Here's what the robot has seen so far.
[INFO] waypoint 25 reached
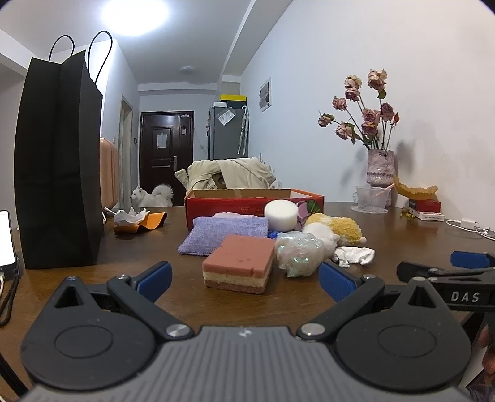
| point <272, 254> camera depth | 27.8cm |
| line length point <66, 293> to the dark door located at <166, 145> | 492.2cm |
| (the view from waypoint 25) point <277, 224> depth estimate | 39.2cm |
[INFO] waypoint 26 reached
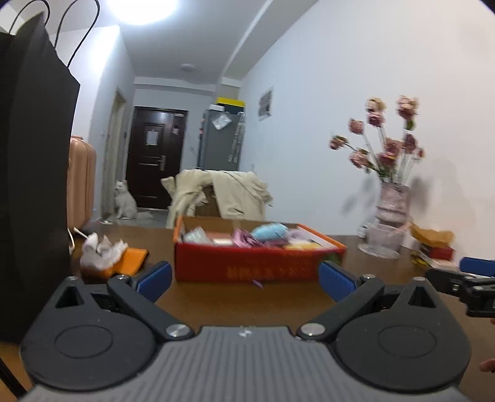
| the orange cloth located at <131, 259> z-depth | 37.0cm |
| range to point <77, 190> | 42.5cm |
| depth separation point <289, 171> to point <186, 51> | 101.6cm |
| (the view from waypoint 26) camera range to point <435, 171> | 64.5cm |
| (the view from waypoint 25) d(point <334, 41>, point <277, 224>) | 139.7cm |
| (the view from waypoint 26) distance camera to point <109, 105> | 260.9cm |
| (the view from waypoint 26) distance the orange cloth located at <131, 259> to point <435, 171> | 97.5cm |
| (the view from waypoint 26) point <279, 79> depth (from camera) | 204.7cm |
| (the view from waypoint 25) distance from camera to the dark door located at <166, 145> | 452.6cm |
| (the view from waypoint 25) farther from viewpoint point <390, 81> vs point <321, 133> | point <321, 133> |
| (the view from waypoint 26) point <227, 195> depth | 123.1cm |
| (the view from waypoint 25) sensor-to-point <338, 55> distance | 112.8cm |
